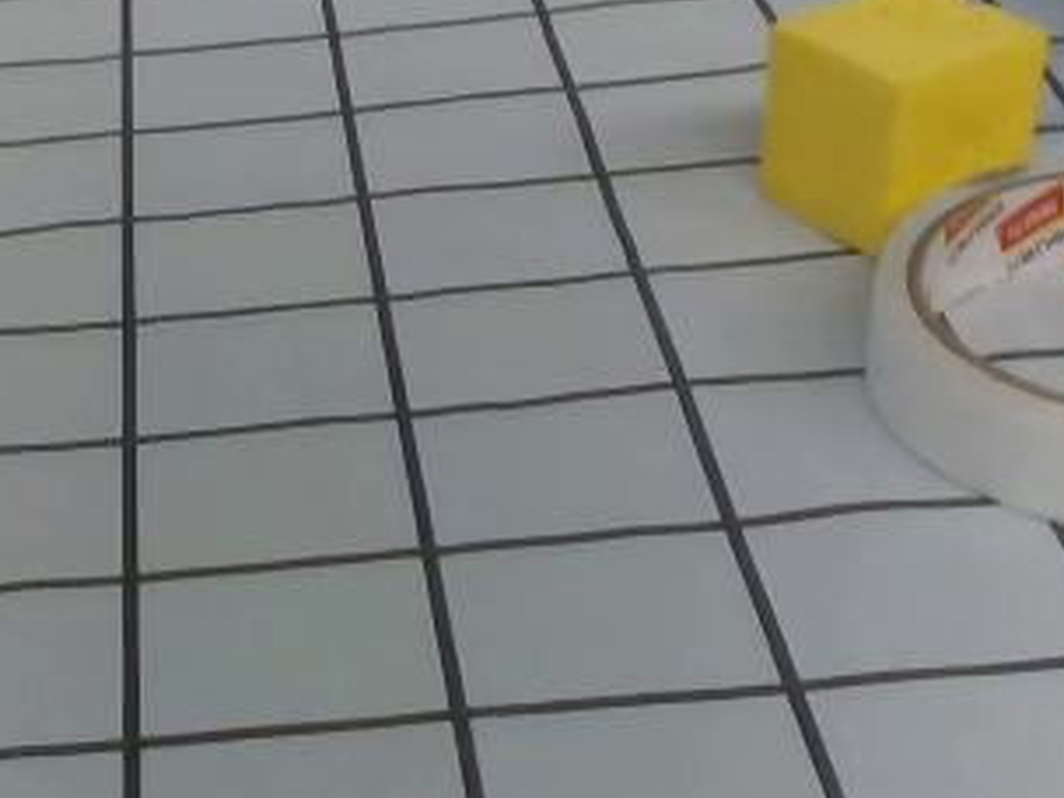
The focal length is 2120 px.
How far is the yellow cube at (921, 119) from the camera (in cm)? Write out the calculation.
Physical size ~ 4.9 cm
Opposite edges: (767, 110), (1033, 127)
Apparent size = sqrt((1033 - 767)**2 + (127 - 110)**2) = 267 px
Distance from the camera = focal length * physical size / apparent size = 2120 * 4.9 / 267 = 38.9 cm
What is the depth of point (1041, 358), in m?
0.382
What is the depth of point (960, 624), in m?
0.326
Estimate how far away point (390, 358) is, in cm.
40.0
